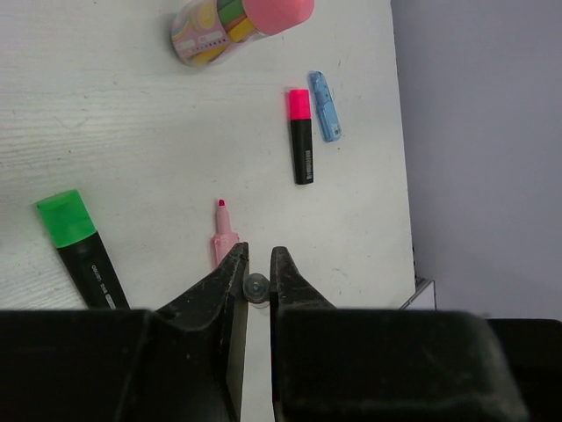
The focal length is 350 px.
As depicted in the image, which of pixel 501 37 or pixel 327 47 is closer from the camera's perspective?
pixel 327 47

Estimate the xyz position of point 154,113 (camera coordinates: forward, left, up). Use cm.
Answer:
(27.9, 9.7, 8.2)

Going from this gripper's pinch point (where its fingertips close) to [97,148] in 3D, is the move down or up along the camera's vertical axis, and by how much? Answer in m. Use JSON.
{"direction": "up", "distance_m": 0.065}

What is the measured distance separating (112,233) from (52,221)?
0.151 feet

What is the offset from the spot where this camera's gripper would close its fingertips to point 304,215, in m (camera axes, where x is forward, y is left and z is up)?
(0.266, -0.041, 0.015)

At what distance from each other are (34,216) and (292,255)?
25.9 centimetres

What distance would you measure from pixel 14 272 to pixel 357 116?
0.429 m

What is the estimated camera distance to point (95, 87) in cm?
24.6

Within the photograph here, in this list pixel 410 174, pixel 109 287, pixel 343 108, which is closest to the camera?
pixel 109 287

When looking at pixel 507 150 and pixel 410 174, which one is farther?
pixel 410 174

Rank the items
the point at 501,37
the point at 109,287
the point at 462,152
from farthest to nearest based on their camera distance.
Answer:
1. the point at 462,152
2. the point at 501,37
3. the point at 109,287

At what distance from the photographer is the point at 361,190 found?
50.2 cm

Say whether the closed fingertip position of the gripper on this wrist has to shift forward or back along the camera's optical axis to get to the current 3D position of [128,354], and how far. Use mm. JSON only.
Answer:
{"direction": "back", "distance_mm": 111}

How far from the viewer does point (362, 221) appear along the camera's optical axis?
0.508 metres

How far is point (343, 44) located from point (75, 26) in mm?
332

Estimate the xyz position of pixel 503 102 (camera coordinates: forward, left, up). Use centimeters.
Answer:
(52.4, -35.2, 17.2)

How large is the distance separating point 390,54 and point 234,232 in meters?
0.405

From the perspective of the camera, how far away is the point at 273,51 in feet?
1.205

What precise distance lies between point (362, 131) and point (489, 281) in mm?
377

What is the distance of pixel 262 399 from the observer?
38.2 cm

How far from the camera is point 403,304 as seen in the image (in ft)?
2.031

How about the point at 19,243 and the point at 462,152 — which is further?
the point at 462,152

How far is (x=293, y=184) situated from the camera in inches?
15.76

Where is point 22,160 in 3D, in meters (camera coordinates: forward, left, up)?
(0.219, 0.162, 0.035)

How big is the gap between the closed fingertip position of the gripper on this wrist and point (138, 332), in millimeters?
110

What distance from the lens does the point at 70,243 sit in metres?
0.227

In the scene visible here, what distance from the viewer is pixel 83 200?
0.806 ft
